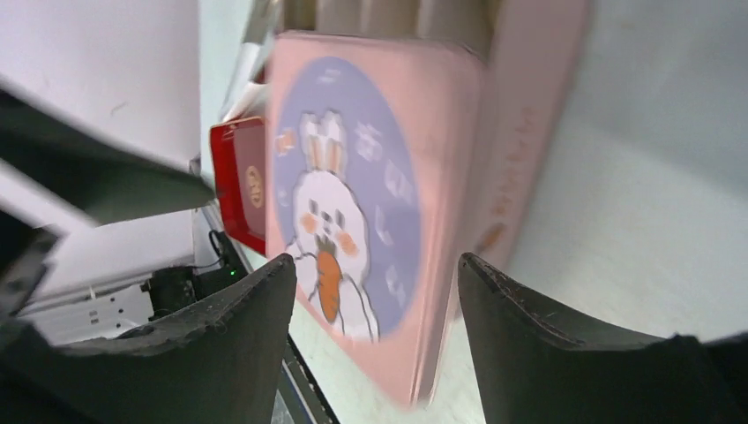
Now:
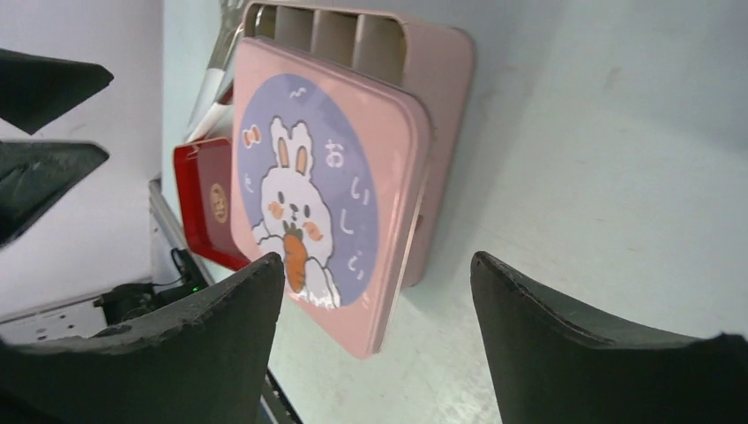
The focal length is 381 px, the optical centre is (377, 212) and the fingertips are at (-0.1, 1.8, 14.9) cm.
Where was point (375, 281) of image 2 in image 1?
[417, 304]
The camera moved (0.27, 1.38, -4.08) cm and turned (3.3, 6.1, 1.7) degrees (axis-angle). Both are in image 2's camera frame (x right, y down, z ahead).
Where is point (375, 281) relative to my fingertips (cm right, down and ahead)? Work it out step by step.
In image 1: (417, 304)
Lens distortion: small
Corrected for the turn = (417, 304) rotated by (-3.3, -6.1, -1.7) degrees = (380, 326)
Shift in y = 326 - 281 = 45 px
Pixels from centre = 326 - 212 = 114 px
Depth = (focal length * move down - pixels from centre * move ahead) / shift = (381 * 1.38 - 114 * (-4.08)) / 45 = (525.78 - (-465.12)) / 45 = 990.9 / 45 = 22.0 cm
Right of the camera = (x - centre x) * depth / focal length = (375 - 377) * 22.0 / 381 = -0.1 cm
Down from the camera = (y - centre y) * depth / focal length = (281 - 212) * 22.0 / 381 = 4.0 cm
Offset = (right, down, depth) - fingertips = (-0.1, 4.0, 22.0) - (-0.1, 1.8, 14.9) = (0.0, 2.2, 7.1) cm
Between the fingers? no
